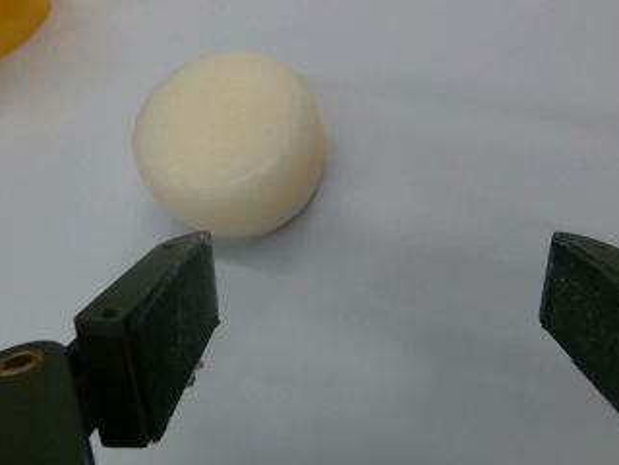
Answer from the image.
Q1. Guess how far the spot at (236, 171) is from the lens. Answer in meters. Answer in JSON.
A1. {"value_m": 0.136}

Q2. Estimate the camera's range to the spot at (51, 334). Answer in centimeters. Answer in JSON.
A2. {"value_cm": 16.6}

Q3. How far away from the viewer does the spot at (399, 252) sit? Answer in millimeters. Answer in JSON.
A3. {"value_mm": 151}

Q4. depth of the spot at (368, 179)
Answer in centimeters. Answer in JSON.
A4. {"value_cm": 16.4}

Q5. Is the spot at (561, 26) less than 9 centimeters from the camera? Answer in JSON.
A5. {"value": false}

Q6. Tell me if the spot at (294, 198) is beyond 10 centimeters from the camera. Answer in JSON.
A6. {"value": true}

